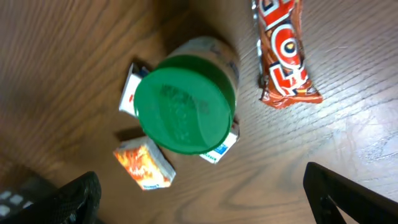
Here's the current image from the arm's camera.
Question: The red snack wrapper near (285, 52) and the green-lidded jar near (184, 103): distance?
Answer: 0.080 m.

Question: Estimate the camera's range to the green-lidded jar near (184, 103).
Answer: 0.119 m.

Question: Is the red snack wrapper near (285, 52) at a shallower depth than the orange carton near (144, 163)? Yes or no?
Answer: Yes.

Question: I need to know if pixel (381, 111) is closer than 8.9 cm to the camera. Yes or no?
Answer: No.

